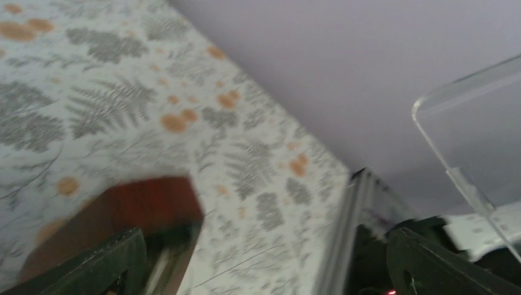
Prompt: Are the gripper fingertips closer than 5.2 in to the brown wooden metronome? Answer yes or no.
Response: Yes.

